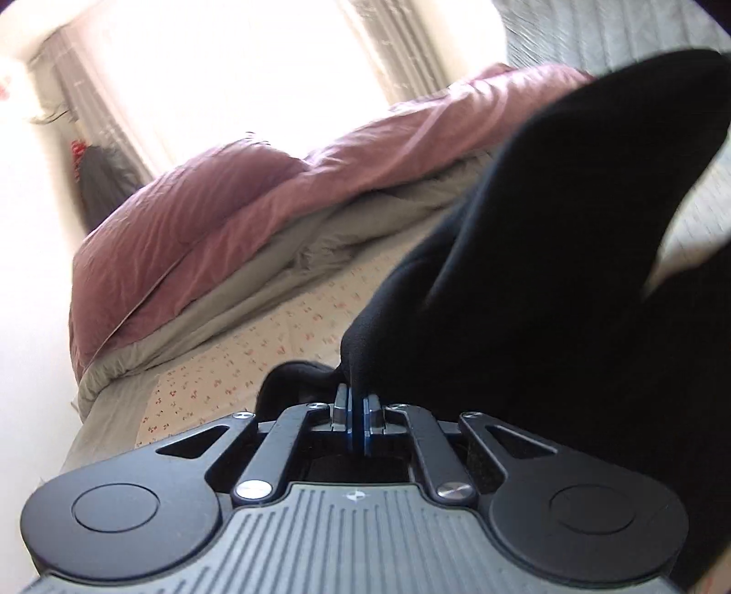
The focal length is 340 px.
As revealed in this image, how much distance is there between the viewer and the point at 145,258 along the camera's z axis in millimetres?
584

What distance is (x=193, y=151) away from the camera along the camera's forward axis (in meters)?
2.029

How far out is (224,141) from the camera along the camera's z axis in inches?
28.50

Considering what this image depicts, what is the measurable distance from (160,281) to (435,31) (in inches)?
98.12

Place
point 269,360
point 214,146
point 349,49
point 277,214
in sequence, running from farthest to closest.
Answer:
point 349,49, point 214,146, point 277,214, point 269,360

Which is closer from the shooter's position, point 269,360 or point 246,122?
point 269,360

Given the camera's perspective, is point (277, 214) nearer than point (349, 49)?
Yes

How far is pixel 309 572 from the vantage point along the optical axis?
40 millimetres

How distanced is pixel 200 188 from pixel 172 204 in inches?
2.62

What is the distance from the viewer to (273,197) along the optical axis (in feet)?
1.937

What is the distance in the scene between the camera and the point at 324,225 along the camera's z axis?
60.2cm

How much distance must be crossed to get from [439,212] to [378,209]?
0.386 ft

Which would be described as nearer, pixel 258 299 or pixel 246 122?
pixel 258 299

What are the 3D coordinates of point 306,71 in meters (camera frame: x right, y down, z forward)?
(-0.348, -1.730, 1.988)

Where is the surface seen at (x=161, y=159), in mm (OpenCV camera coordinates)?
(-1352, -1065, 1931)

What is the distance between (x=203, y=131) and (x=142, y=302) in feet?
6.450

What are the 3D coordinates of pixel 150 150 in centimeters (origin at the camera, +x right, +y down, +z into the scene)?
(-142.5, -112.2, 186.8)

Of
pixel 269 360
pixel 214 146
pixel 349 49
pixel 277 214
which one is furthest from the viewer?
pixel 349 49

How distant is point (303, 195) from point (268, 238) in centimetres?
9.7

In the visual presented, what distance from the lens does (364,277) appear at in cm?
55.0

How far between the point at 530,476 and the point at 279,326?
1.642ft

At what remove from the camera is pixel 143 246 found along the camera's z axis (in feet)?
1.913

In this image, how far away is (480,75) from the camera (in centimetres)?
106.0
